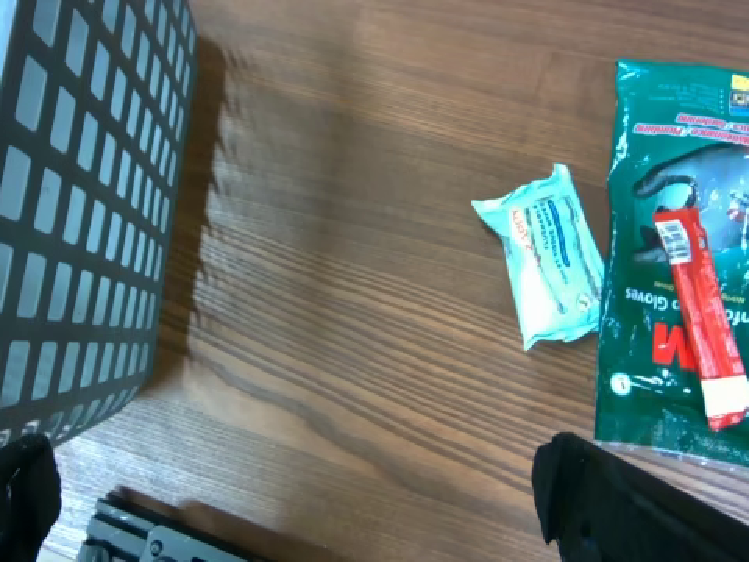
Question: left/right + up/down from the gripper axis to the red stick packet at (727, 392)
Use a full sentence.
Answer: Aligning the claw with the red stick packet at (727, 392) in the end effector's frame takes 11.5 inches right and 5.8 inches down.

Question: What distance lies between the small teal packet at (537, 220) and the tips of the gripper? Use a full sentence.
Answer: The distance from the fingertips to the small teal packet at (537, 220) is 12.8 inches.

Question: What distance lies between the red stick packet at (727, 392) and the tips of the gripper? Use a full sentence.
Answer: The distance from the fingertips to the red stick packet at (727, 392) is 15.2 inches.

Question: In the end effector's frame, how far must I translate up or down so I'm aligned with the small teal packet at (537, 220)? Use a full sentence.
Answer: The up/down move of the end effector in its own frame that lines it up with the small teal packet at (537, 220) is 1.9 inches down.

